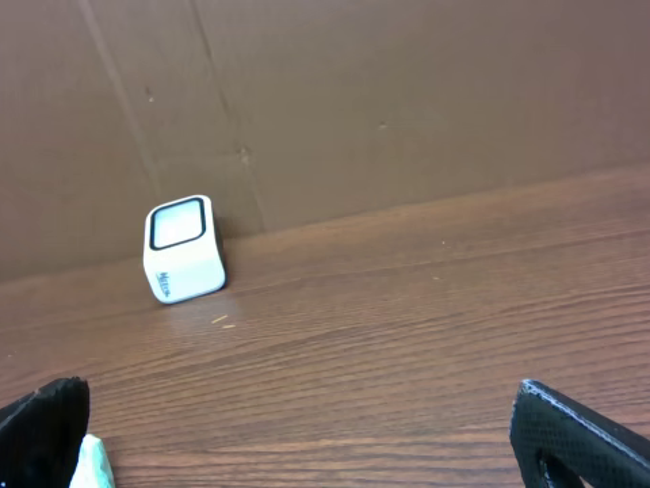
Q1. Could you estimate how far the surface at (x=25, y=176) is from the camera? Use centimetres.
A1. 64 cm.

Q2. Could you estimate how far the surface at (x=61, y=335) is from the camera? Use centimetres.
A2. 52 cm.

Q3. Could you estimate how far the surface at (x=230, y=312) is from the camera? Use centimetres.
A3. 48 cm.

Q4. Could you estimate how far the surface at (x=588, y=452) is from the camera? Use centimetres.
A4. 7 cm.

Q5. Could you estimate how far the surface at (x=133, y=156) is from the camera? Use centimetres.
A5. 62 cm.

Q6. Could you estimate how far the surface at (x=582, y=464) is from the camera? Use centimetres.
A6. 7 cm.

